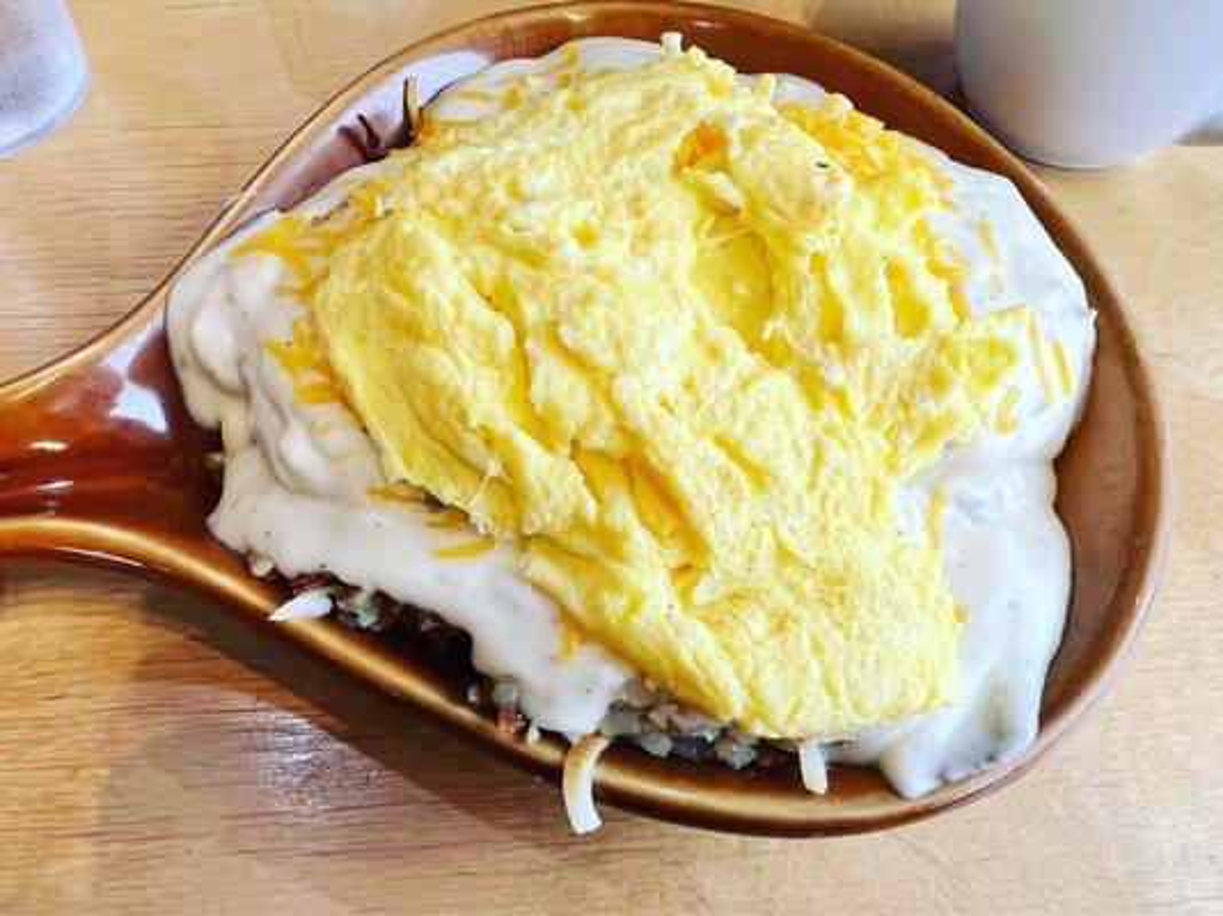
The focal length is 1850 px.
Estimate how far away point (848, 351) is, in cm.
38.1
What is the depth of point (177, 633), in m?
0.429
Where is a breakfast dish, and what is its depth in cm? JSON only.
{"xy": [663, 415], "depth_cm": 37.1}
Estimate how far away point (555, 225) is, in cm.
38.7
